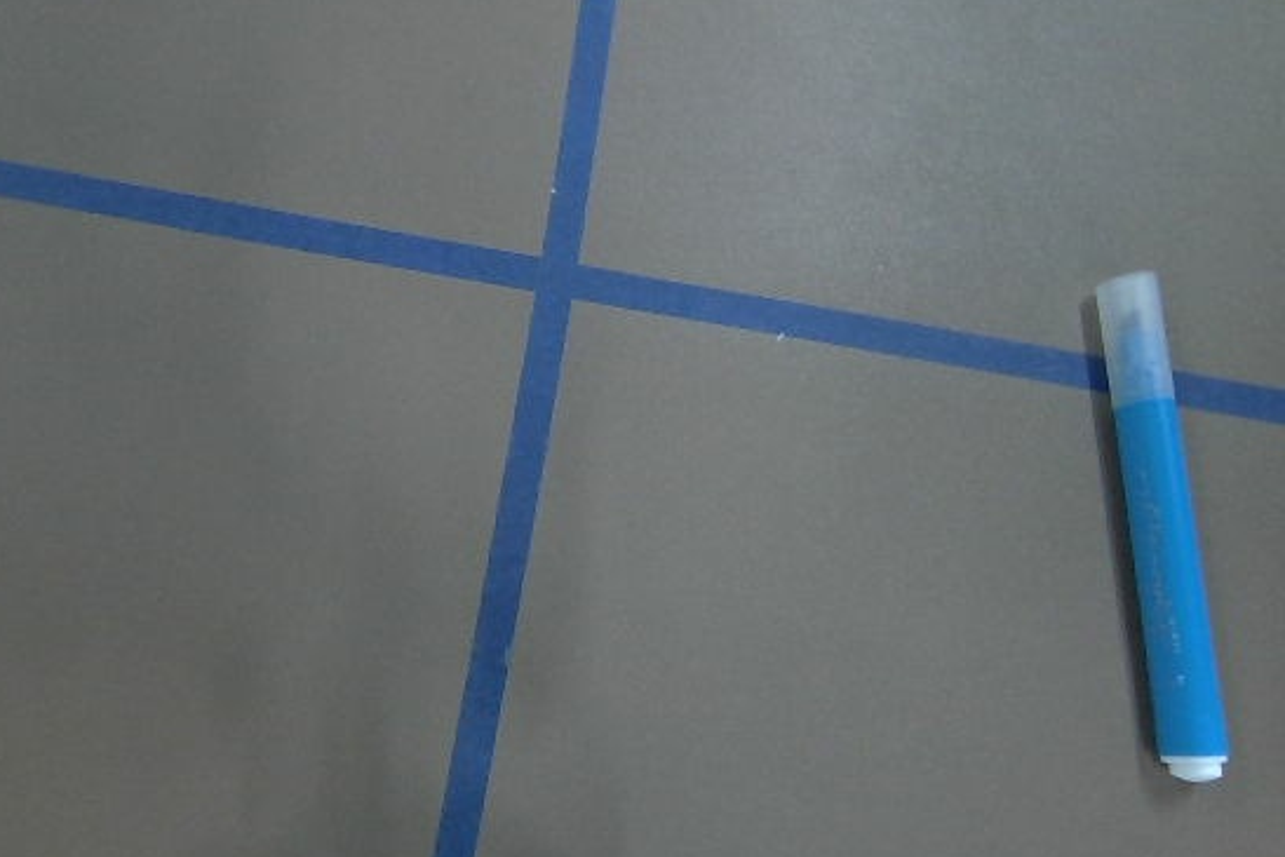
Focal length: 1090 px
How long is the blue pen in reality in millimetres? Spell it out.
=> one hundred thirty-two millimetres
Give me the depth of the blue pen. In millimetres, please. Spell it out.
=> two hundred eighty-three millimetres
